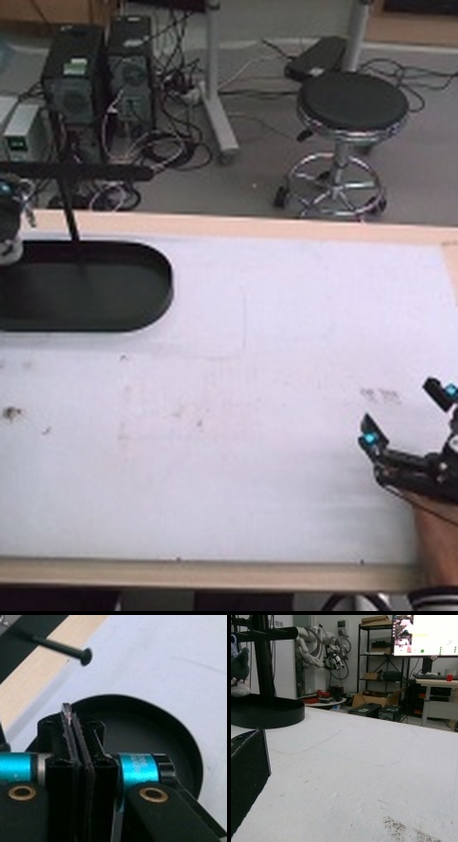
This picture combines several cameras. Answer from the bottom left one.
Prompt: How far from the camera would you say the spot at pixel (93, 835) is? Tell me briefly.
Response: Looking through the camera, the spot at pixel (93, 835) is about 8.7 centimeters away.

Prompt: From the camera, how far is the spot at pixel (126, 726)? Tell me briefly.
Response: The spot at pixel (126, 726) lies at roughly 36.4 centimeters from the camera.

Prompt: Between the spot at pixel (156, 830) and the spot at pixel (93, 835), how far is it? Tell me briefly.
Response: Straight-line distance, the spot at pixel (93, 835) to the spot at pixel (156, 830): 2.8 centimeters.

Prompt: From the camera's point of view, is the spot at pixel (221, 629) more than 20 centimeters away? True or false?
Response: true

